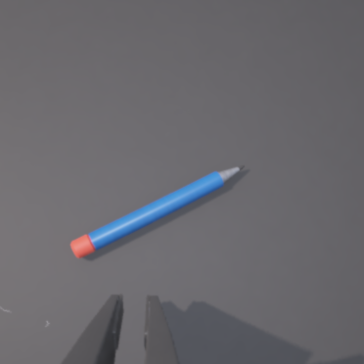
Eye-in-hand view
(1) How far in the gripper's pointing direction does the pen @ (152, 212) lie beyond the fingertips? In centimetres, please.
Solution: 3.5
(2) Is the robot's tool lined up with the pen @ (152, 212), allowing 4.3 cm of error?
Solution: Yes.
